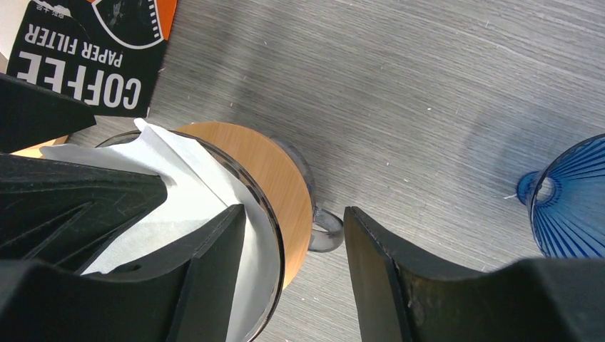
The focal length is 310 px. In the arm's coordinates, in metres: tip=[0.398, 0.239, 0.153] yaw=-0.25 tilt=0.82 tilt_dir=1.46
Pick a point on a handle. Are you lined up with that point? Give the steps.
Handle: pixel (325, 234)
Going straight down, the gripper lands at: (300, 202)
Offset right in the image ~ 0.013 m
Offset up in the image ~ -0.027 m
Image right, in the arm's axes = (cos(yaw), sin(yaw)) = (cos(-0.25), sin(-0.25)) = (0.969, -0.247)
Image up, in the arm's axes = (-sin(yaw), cos(yaw)) = (0.247, 0.969)
Move = offset right * image right + offset up * image up = 0.013 * (0.969, -0.247) + (-0.027) * (0.247, 0.969) = (0.006, -0.029) m
Target = tip + move = (0.398, 0.239) + (0.006, -0.029) = (0.404, 0.210) m
Distance to move = sqrt(0.006**2 + (-0.029)**2) = 0.030 m
Lined up (within 0.02 m)? 0.030 >= 0.02, so no
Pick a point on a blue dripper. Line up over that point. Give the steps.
Blue dripper: pixel (571, 206)
Going straight down, the gripper lands at: (300, 202)
Offset right in the image ~ 0.196 m
Offset up in the image ~ -0.011 m
Image right, in the arm's axes = (cos(yaw), sin(yaw)) = (cos(-0.25), sin(-0.25)) = (0.969, -0.247)
Image up, in the arm's axes = (-sin(yaw), cos(yaw)) = (0.247, 0.969)
Move = offset right * image right + offset up * image up = 0.196 * (0.969, -0.247) + (-0.011) * (0.247, 0.969) = (0.187, -0.059) m
Target = tip + move = (0.398, 0.239) + (0.187, -0.059) = (0.585, 0.180) m
Distance to move = sqrt(0.187**2 + (-0.059)**2) = 0.196 m
Lined up to begin with (within 0.02 m)? 0.196 >= 0.02, so no
